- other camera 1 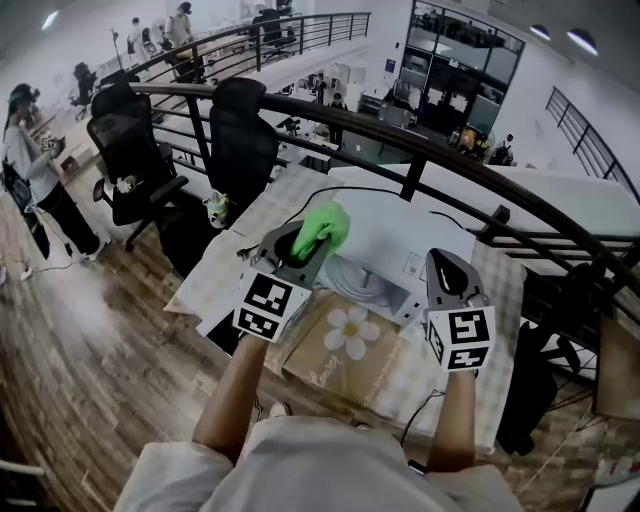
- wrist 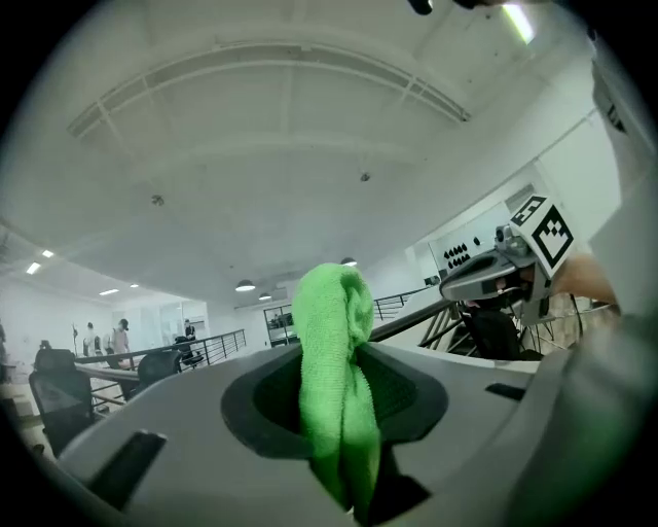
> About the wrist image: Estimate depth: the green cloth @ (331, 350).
0.08 metres.
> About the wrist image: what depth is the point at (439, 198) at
Its depth is about 3.43 metres.
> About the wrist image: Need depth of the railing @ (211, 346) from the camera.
I'd say 3.58 metres.
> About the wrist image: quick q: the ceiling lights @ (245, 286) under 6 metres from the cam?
Yes
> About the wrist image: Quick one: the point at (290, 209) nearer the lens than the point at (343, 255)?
Yes
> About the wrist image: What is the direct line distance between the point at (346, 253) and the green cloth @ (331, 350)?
5.13 metres or so.
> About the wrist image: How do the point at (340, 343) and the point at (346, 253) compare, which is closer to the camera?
The nearer one is the point at (340, 343).
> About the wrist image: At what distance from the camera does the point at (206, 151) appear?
Roughly 1.56 metres.
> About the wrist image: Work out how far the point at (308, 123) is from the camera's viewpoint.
Close to 1.72 metres.
